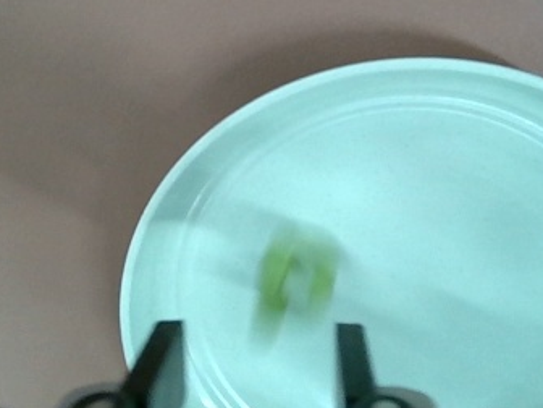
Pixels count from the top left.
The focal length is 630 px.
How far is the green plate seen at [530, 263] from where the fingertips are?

About 10.4 centimeters straight-line.

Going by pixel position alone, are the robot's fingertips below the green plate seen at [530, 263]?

Yes.

